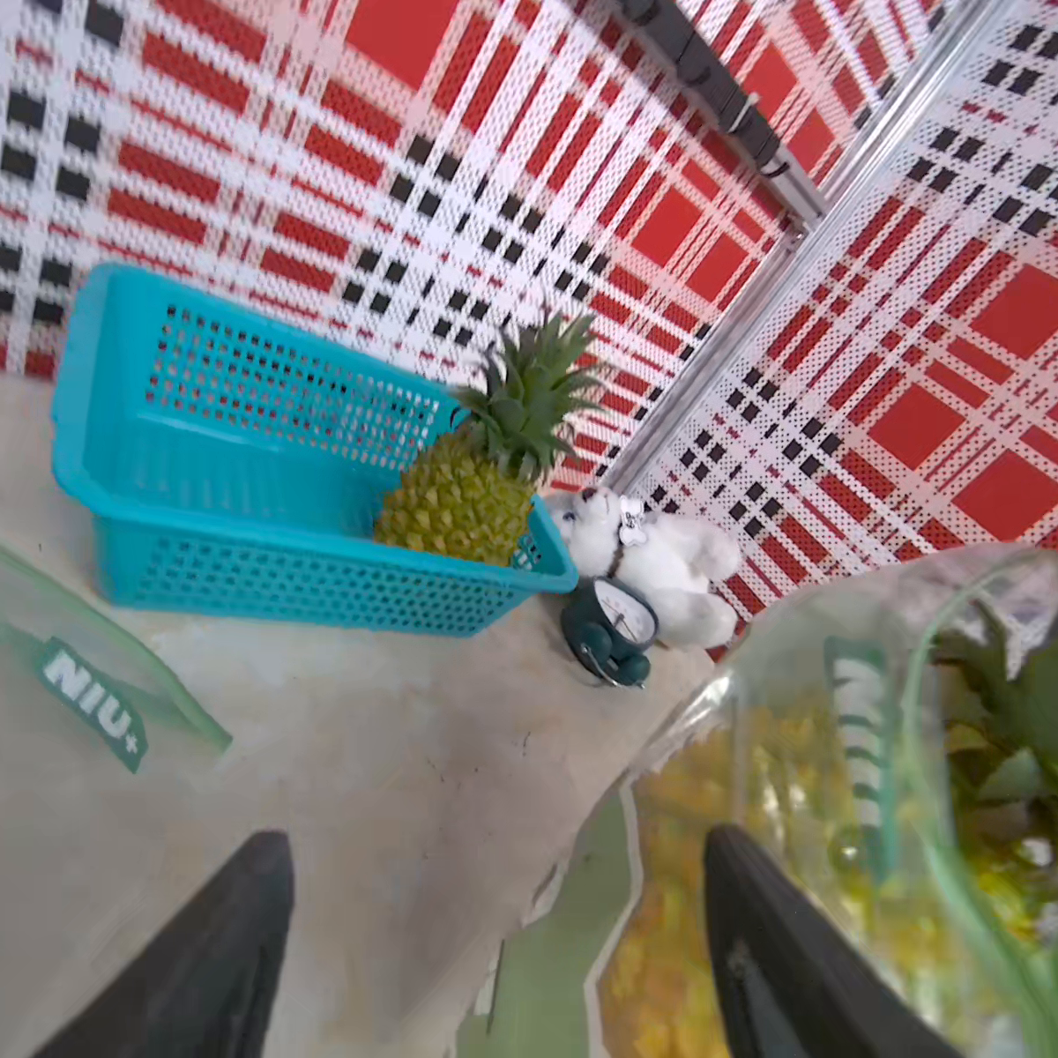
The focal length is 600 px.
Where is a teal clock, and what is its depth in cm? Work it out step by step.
Position in the image: (611, 622)
Opposite edges: (567, 603), (645, 652)
Size in pixels = √((645 - 567)² + (652 - 603)²) = 92 px
Real size ≈ 8.7 cm
Distance from the camera = focal length · real size / size in pixels = 600 · 8.7 / 92 = 56.7 cm
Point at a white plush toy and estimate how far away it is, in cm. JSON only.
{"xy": [658, 553], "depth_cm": 63.8}
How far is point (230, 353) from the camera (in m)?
0.501
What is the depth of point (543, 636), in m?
0.590
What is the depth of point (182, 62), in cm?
40.6
